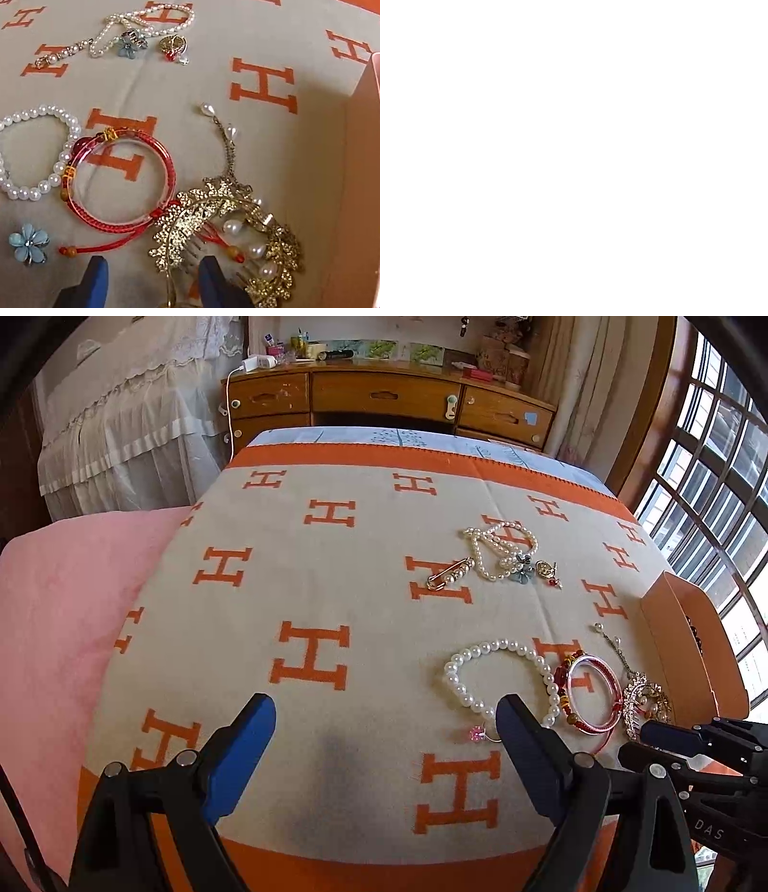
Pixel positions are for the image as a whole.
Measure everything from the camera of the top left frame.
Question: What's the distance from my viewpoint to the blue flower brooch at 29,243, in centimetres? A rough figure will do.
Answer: I'd estimate 13 centimetres.

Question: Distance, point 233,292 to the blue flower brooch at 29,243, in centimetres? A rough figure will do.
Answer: It's about 10 centimetres.

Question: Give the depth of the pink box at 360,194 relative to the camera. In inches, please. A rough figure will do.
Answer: Around 5 inches.

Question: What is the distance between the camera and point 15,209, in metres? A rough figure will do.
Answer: Its depth is about 0.15 metres.

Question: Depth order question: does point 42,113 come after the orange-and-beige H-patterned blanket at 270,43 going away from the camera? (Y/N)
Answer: N.

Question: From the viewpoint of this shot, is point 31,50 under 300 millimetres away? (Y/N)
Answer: Y.

